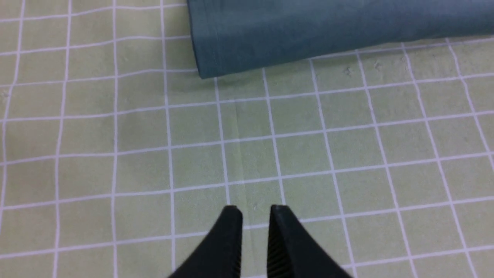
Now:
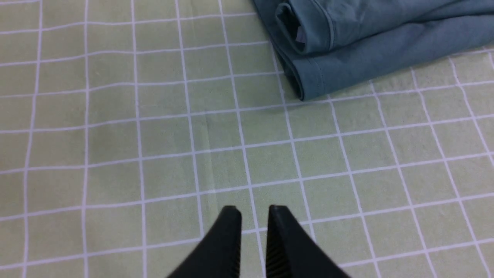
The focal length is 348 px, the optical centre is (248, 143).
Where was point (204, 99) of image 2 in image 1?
[233, 87]
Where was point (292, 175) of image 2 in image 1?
[324, 167]
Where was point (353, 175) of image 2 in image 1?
[390, 168]
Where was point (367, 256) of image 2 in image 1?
[403, 254]
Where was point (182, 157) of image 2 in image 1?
[211, 146]
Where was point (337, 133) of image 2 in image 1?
[373, 123]
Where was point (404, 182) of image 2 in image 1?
[445, 177]
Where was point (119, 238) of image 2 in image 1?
[148, 226]
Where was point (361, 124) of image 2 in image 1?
[399, 113]
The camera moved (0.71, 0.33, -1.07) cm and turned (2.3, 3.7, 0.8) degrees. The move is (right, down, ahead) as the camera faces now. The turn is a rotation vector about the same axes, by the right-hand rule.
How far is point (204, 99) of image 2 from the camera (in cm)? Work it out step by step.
In image 1: (233, 87)
Lens distortion: small
Without the rotation = (233, 87) rotated by (-2.3, -3.7, -0.8) degrees = (210, 101)
Disparity in x = 210 - 204 = 6 px, too small to triangulate
Depth ≈ 34.5 cm
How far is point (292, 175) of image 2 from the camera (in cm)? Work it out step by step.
In image 1: (324, 167)
Lens distortion: small
Without the rotation = (324, 167) rotated by (-2.3, -3.7, -0.8) degrees = (301, 180)
Disparity in x = 301 - 292 = 9 px, too small to triangulate
Depth ≈ 32.2 cm
